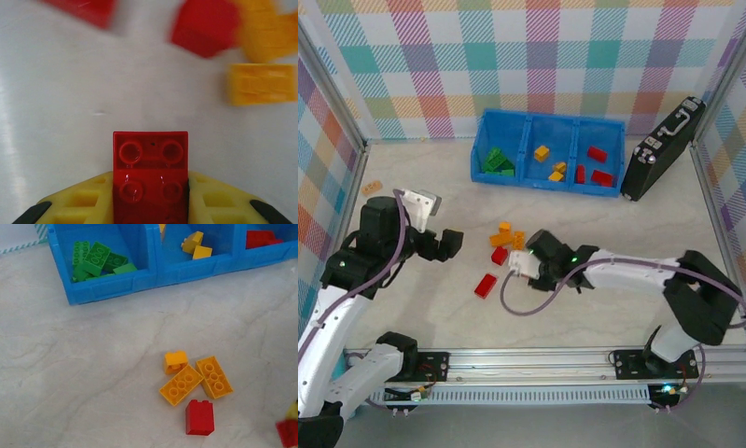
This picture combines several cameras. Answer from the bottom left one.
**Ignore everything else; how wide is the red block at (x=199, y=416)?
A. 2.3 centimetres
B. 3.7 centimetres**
B

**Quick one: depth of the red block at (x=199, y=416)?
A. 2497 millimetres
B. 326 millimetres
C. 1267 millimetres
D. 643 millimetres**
B

